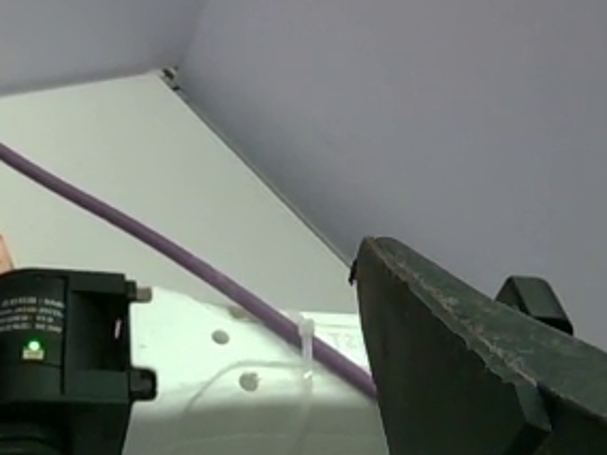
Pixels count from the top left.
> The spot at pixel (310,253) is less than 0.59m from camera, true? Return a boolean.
False
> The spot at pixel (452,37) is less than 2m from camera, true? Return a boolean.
True
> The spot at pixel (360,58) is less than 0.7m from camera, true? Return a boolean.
False
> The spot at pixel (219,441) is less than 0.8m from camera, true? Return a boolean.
True
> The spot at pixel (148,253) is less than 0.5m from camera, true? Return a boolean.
False
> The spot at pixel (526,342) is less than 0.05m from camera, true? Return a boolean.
False
